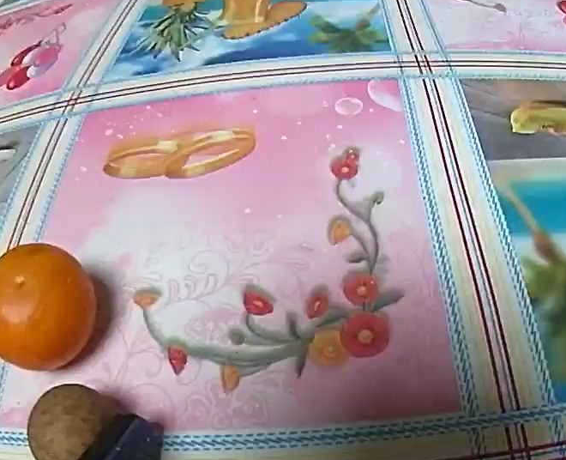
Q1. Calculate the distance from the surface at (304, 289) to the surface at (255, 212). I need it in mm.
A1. 32 mm

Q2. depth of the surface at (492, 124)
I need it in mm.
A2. 171 mm

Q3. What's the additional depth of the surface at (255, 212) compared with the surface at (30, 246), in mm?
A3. 30 mm

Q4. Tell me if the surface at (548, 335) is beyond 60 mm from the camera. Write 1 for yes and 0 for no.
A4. 1

